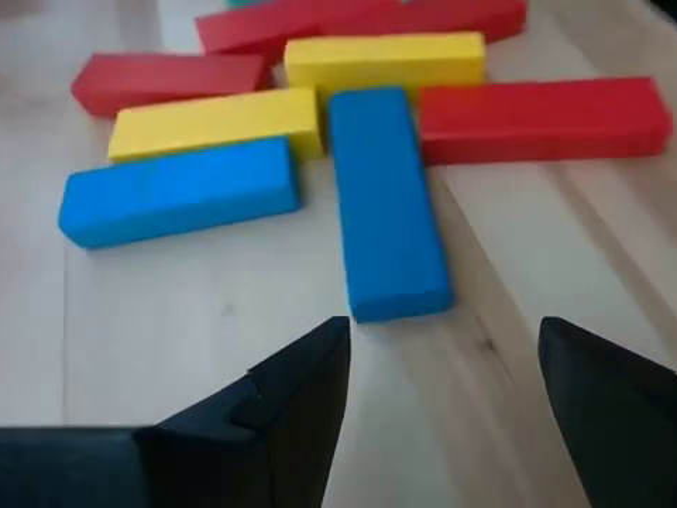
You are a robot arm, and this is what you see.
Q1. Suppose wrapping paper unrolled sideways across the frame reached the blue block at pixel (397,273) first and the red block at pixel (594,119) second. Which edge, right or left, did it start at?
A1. left

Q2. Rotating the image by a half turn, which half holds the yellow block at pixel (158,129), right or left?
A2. right

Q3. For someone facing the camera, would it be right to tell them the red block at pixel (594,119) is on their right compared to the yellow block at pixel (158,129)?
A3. no

